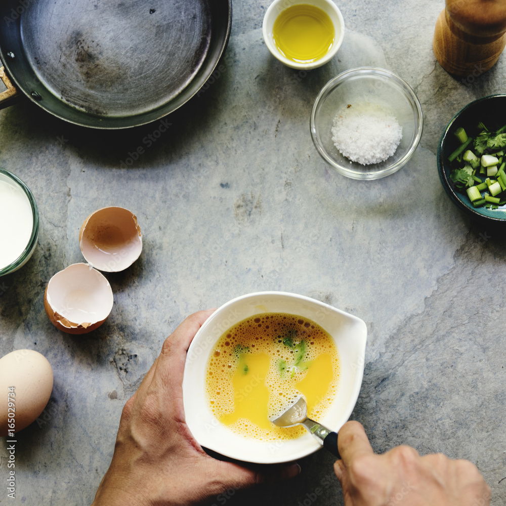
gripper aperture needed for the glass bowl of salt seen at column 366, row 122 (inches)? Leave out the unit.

2.9

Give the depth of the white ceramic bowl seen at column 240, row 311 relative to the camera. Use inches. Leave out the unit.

13.7

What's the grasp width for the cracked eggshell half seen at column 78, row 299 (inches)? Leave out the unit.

1.7

